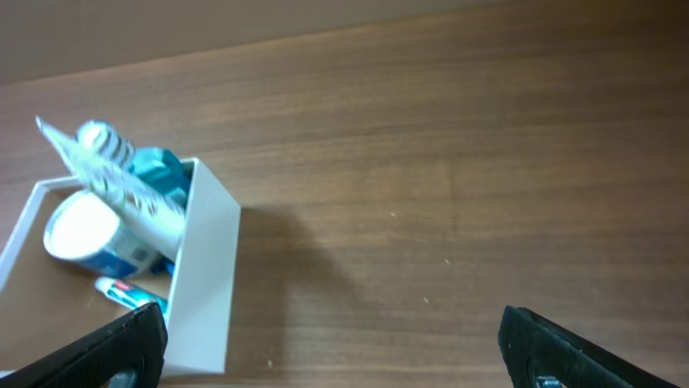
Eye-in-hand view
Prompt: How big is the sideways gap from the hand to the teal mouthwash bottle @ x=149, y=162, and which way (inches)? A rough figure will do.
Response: 7 in left

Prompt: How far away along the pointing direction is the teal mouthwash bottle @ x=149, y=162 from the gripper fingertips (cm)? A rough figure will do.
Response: 22 cm

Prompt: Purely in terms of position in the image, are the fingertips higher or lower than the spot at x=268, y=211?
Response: lower

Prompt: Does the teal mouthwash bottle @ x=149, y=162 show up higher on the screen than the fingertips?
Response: yes

